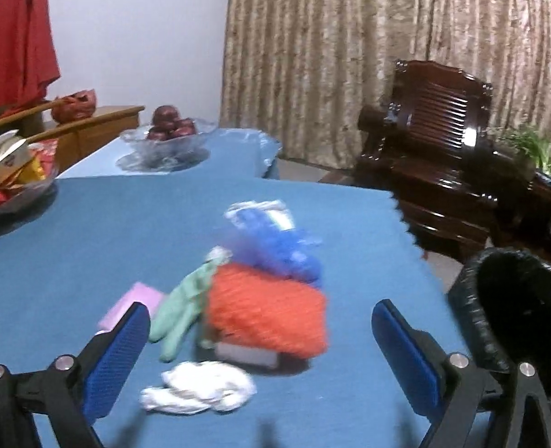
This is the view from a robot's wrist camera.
How far away from the viewer does the blue plastic bag located at (276, 241) sit?
Answer:
About 246 millimetres from the camera.
Please report how much more distance separates the camera from pixel (135, 62) than from the pink packet located at (137, 291).
Answer:
About 1265 millimetres.
Let me know the depth of the dark wooden armchair located at (438, 150).
Answer:
It's roughly 1539 millimetres from the lens.
Q: distance between the pink packet located at (137, 291) and the green glove located at (181, 314)?
Answer:
57 millimetres
please estimate depth for the blue table located at (32, 268)
Answer:
That's 299 millimetres.
Distance of the dark wooden armchair located at (438, 150) relative to the crumpled white tissue located at (198, 387)?
Answer:
1854 millimetres
